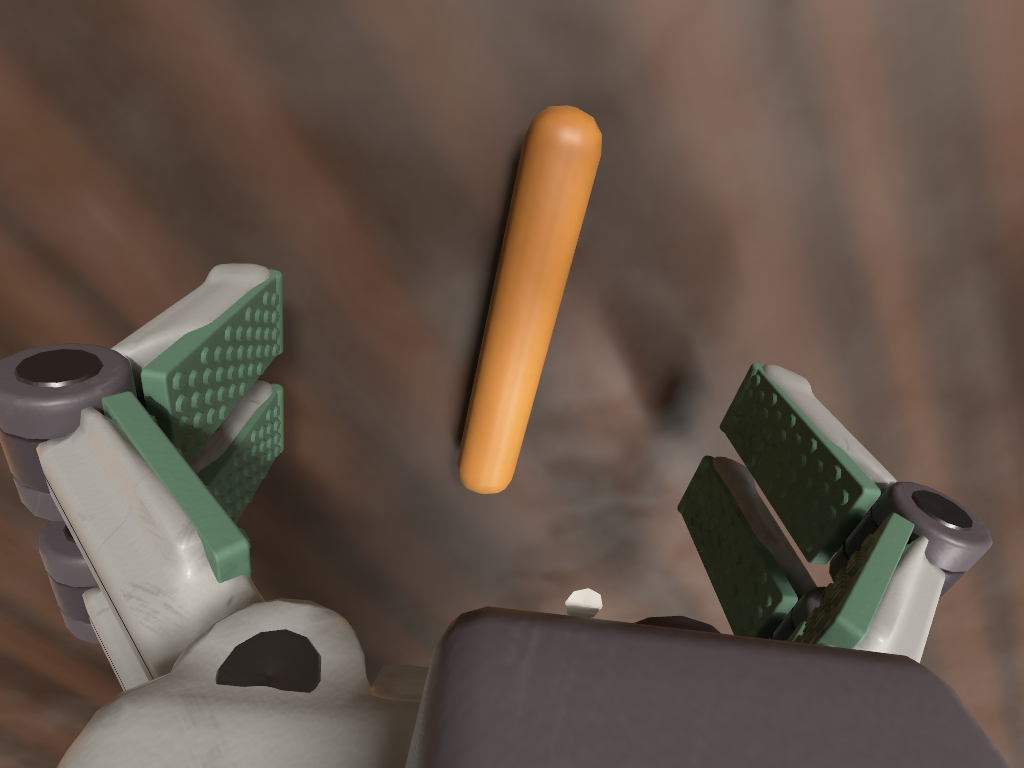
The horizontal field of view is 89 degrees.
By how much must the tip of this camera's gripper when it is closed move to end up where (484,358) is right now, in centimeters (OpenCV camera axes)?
(-0.7, -1.2, 0.5)

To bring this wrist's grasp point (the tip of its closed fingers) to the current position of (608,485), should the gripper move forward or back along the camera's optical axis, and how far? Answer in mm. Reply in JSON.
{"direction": "forward", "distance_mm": 46}

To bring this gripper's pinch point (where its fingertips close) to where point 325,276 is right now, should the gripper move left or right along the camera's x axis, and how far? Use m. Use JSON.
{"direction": "left", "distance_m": 0.050}

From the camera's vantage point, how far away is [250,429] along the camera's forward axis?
115mm

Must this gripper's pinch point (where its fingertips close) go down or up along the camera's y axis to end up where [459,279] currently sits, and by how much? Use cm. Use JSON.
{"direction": "up", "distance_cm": 3.4}

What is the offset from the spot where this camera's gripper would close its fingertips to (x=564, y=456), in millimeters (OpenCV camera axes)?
(18, 19, 39)

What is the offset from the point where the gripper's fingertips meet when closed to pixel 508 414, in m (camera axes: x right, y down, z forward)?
(0.000, 0.003, 0.009)

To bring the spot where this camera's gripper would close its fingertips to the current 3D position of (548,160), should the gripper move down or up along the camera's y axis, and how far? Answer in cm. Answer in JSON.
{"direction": "up", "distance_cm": 5.4}

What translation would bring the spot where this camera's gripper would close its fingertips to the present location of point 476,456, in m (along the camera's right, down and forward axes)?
(-0.010, 0.015, 0.017)

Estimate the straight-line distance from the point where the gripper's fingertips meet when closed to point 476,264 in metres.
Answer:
0.04

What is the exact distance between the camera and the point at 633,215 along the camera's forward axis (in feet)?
0.45

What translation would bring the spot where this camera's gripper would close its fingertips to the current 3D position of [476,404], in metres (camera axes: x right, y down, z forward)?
(-0.009, 0.000, 0.011)

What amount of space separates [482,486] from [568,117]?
0.331 feet

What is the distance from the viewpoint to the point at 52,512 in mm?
75

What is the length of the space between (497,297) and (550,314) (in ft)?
0.05

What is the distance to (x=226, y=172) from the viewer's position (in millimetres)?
129

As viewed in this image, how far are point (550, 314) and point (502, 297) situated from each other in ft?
0.04

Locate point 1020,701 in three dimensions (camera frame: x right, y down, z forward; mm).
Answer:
(251, 156, 259)

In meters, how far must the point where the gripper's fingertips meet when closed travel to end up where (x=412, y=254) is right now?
0.05

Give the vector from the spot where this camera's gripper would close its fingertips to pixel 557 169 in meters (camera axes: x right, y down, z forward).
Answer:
(0.011, -0.053, -0.021)
